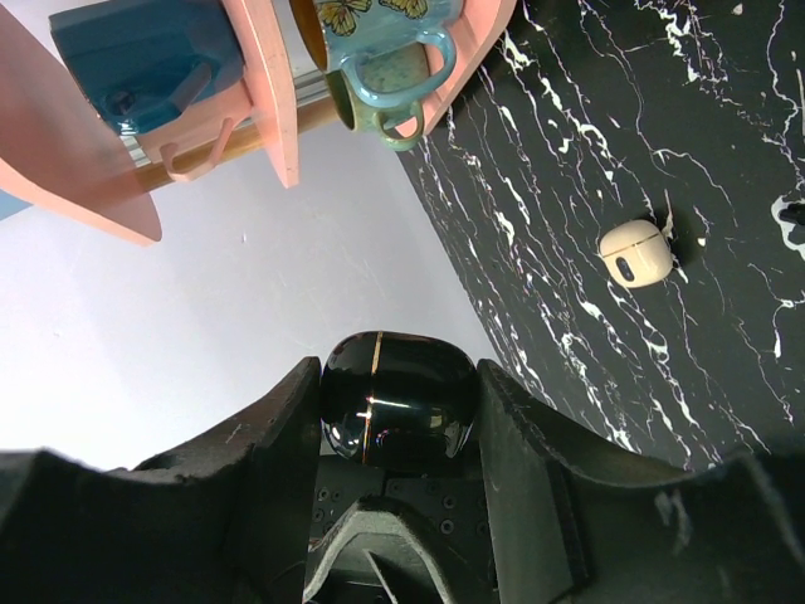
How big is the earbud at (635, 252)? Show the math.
Real span ≈ 4.4 cm
Edges: (621, 224), (650, 283)
Span in the image = √((650 - 621)² + (283 - 224)²) = 66 px
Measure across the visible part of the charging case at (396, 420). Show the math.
Real span ≈ 3.8 cm
Edges: (390, 468), (407, 335)
Span in the image = √((407 - 390)² + (468 - 335)²) = 134 px
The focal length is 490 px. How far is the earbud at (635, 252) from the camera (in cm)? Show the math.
Distance from the camera = focal length × real span / span in the image = 490 × 4.4 / 66 = 32.7 cm
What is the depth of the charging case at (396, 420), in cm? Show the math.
Distance from the camera = focal length × real span / span in the image = 490 × 3.8 / 134 = 13.9 cm
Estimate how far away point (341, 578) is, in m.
0.19
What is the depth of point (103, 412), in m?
0.72
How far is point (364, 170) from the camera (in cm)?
81.5
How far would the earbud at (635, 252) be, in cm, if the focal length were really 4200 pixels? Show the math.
Distance from the camera = focal length × real span / span in the image = 4200 × 4.4 / 66 = 280.0 cm
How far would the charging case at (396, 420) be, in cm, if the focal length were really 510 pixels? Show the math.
Distance from the camera = focal length × real span / span in the image = 510 × 3.8 / 134 = 14.5 cm
